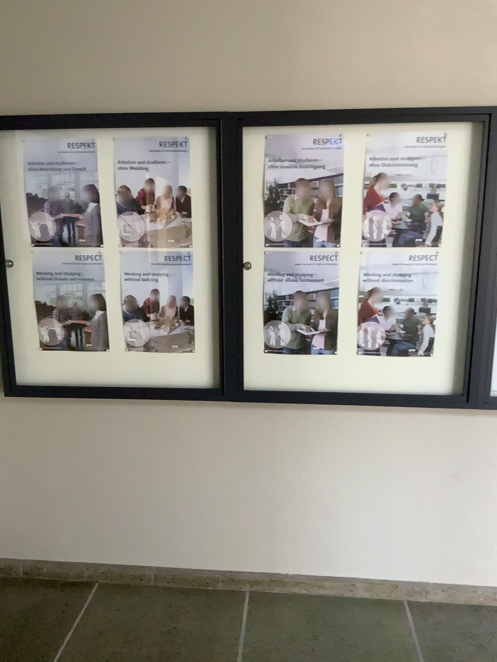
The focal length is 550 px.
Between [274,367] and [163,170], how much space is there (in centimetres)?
90

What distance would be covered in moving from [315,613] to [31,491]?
1.35 metres

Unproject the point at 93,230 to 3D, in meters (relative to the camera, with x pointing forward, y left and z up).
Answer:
(2.21, 0.62, 0.38)

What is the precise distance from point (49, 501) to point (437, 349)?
1814 millimetres

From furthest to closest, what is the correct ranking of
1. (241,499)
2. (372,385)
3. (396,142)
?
1. (241,499)
2. (372,385)
3. (396,142)

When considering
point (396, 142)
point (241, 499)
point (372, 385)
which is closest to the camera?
point (396, 142)

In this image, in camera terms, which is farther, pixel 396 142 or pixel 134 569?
pixel 134 569

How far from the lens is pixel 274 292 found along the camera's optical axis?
2193 millimetres

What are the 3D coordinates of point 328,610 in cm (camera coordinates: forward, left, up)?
(228, -34, -119)

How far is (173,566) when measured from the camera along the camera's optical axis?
2.47 metres

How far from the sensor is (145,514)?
2.44m

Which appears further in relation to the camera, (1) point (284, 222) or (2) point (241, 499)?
(2) point (241, 499)

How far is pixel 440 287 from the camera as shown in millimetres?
2141

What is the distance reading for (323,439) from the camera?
2.31 m

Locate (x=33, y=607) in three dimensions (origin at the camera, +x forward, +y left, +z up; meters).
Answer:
(2.30, 0.89, -1.19)

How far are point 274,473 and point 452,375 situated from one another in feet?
2.77

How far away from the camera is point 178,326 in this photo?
2.26 metres

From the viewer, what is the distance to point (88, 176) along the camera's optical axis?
2.17 m

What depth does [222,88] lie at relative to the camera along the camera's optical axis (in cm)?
206

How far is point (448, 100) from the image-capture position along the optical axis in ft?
6.60

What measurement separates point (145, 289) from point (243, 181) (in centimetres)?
59

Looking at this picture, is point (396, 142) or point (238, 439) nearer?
point (396, 142)

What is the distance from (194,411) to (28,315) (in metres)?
0.80
